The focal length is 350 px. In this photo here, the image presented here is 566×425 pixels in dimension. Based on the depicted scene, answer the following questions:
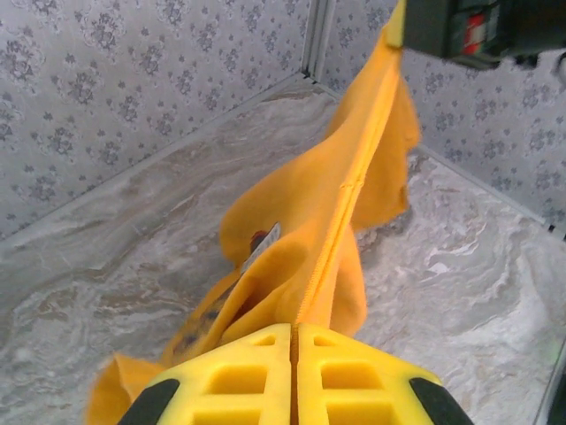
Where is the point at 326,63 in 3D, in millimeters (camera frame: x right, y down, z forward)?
(100, -380, 878)

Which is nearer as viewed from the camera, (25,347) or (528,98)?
(25,347)

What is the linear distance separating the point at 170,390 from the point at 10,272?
1.894 feet

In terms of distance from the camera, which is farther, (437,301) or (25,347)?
(437,301)

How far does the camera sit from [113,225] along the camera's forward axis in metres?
0.556

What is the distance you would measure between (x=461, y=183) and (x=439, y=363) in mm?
367

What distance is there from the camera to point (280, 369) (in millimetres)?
66

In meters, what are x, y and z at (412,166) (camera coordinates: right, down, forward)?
(0.255, -0.094, 0.705)

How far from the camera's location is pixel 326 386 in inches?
2.78

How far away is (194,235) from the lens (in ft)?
1.839

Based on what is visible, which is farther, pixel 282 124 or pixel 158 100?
pixel 282 124

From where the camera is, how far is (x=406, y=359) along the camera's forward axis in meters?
0.480

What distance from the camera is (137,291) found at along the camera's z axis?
1.628 feet

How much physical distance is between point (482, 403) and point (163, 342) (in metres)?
0.433

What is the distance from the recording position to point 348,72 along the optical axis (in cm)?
84.8

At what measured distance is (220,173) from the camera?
2.106 ft

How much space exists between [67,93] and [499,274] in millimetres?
723
